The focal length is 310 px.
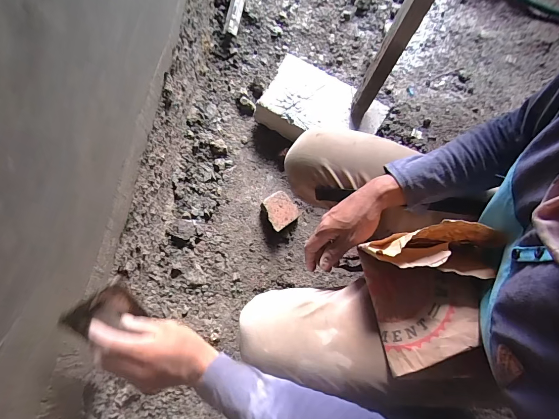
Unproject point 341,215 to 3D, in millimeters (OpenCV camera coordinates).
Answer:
(92, 9, 464)

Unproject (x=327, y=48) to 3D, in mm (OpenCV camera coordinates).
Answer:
(153, -518, 1000)

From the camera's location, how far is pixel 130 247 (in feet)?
2.051

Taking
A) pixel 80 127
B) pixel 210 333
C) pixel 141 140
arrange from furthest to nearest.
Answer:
1. pixel 210 333
2. pixel 141 140
3. pixel 80 127

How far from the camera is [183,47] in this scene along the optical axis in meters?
0.789

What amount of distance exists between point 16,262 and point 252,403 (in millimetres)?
314

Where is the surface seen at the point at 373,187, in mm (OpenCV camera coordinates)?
(138, -33, 458)

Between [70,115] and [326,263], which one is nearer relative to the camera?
[70,115]

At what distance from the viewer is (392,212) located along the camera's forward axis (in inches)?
18.93

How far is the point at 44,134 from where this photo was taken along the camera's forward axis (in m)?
0.350

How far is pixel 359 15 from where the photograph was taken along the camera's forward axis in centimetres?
99.3

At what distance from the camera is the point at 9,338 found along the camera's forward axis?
1.090ft

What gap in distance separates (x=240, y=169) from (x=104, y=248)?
464mm

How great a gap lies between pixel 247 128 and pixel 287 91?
0.171 metres

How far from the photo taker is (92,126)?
0.432 meters

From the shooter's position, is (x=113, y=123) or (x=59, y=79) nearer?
(x=59, y=79)

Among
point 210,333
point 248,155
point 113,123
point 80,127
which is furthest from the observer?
point 248,155

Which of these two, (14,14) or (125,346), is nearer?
(14,14)

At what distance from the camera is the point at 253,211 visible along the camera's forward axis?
85.2 centimetres

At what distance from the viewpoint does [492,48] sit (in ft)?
3.216

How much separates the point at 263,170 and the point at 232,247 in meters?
0.239

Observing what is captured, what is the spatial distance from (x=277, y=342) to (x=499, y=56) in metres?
1.098

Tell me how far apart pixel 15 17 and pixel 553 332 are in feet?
1.779
